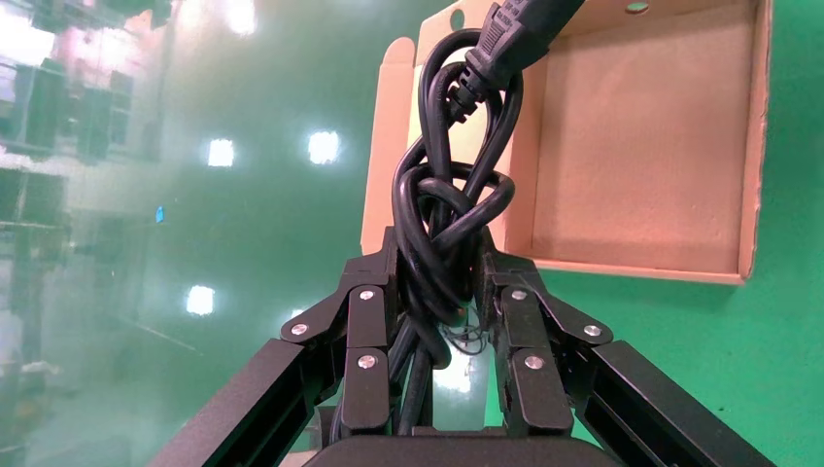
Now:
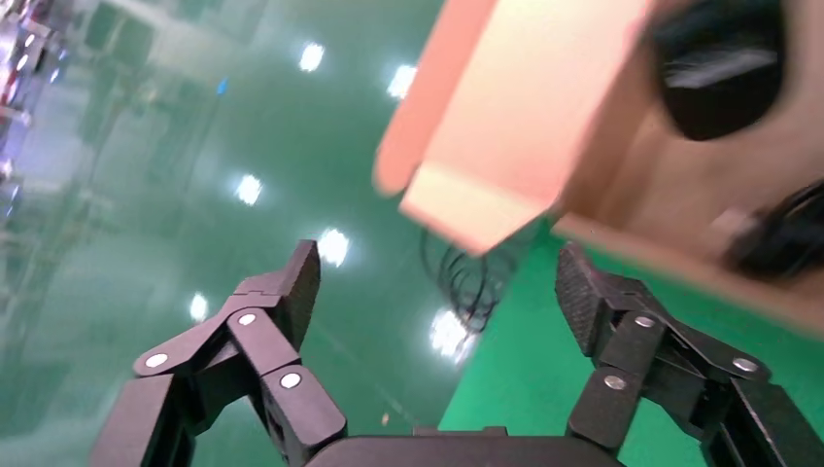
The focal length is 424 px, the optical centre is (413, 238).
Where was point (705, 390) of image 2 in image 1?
on the gripper
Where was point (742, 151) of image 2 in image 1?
[594, 165]
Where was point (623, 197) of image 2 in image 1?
[537, 216]
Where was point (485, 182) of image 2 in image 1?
hidden
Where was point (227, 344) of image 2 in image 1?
on the gripper
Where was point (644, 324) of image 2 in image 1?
on the gripper
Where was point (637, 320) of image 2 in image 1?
on the gripper
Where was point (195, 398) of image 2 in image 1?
on the gripper
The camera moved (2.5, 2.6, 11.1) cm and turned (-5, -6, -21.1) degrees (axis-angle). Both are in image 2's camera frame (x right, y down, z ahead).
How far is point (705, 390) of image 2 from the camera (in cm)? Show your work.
Same point in image 1: it moves with the camera, so can't triangulate
Depth by eye ≈ 10.1 cm
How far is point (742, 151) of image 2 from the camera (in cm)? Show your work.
Same point in image 1: (594, 165)
Lens distortion: small
Without the rotation = (594, 165) rotated by (5, 6, 21.1) degrees = (673, 206)
Parallax in x = 673 − 742 = -69 px
Pixels from centre = 673 − 413 = 260 px
Depth = (focal length × move right − pixels from centre × move ahead) ÷ parallax = (424 × 2.5 − 260 × 11.1) ÷ (-69) = (1060 − 2886) ÷ (-69) = -1826 ÷ (-69) = 26.5 cm
